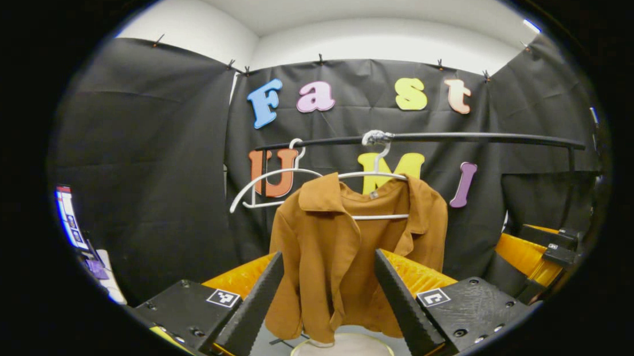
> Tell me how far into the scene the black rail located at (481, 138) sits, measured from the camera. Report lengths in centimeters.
20.0 cm
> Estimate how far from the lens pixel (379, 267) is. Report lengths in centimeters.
12.6 cm
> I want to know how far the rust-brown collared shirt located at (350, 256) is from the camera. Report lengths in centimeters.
28.4 cm
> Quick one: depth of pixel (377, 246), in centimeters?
32.4 cm
